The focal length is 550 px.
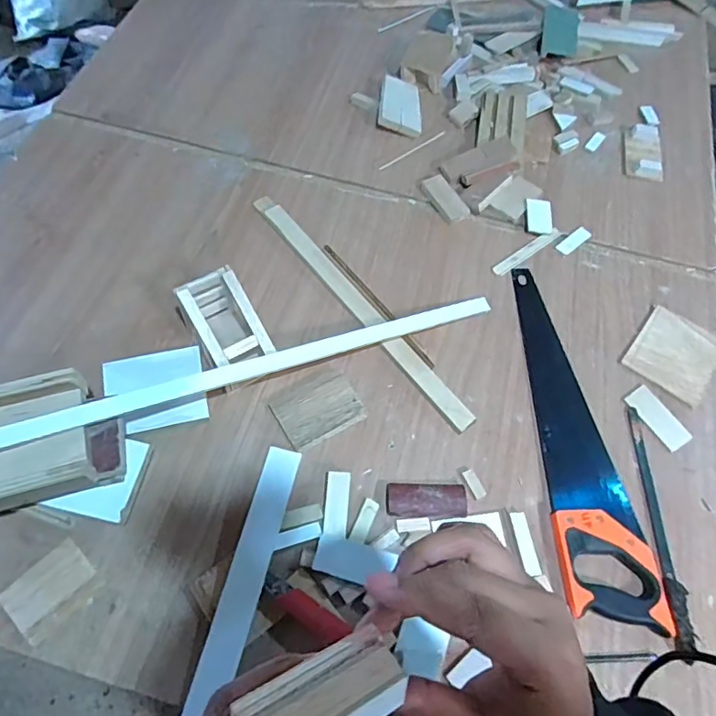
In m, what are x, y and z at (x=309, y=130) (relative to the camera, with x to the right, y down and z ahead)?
(-0.092, -0.425, 1.025)

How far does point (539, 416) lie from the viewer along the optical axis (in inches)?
30.26

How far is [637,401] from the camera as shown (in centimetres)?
78.7

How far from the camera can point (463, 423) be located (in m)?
0.745

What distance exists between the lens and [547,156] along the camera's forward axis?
40.58 inches

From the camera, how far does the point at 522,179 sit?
38.07 inches

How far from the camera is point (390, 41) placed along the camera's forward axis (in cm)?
115.4

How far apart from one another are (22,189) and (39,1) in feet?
5.712

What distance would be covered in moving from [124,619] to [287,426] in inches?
11.33

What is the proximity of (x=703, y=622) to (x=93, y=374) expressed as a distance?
83.6cm

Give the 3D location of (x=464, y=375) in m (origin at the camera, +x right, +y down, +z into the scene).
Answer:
(0.153, 0.026, 0.787)

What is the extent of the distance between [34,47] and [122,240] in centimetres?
191.3

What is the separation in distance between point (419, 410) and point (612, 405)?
27.6cm

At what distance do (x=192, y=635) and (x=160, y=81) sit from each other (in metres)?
0.987

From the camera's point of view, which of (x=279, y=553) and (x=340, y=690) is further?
(x=279, y=553)

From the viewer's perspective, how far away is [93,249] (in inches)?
33.96

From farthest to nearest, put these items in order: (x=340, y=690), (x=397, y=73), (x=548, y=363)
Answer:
(x=397, y=73)
(x=548, y=363)
(x=340, y=690)

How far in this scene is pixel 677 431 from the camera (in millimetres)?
770

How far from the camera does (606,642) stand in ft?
2.103

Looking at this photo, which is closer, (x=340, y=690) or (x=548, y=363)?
(x=340, y=690)

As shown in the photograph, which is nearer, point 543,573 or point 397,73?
point 543,573

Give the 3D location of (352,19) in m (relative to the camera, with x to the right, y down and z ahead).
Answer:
(-0.011, -0.749, 1.215)

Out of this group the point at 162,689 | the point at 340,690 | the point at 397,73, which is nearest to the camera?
the point at 340,690
